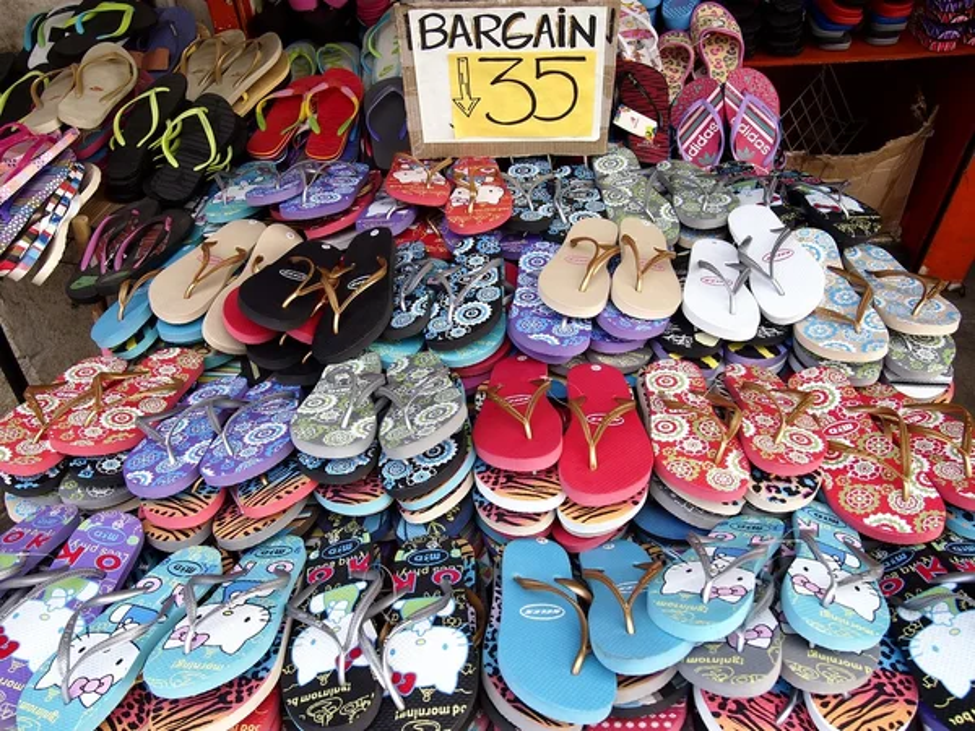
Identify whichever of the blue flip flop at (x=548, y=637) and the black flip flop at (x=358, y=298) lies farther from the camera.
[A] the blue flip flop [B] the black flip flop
B
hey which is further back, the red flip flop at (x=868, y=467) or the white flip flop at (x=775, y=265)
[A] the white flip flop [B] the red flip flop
A
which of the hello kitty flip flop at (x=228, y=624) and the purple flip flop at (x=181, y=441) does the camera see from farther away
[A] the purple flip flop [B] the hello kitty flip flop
A
